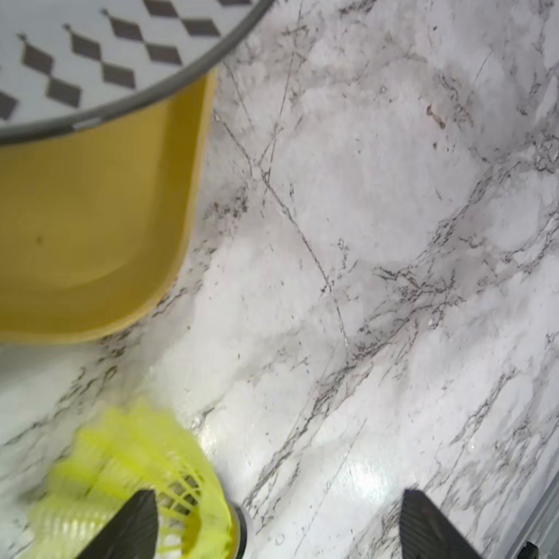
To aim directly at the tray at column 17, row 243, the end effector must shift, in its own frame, up.
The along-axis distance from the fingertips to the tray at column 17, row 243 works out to 1.3in.
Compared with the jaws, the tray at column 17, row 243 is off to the left.
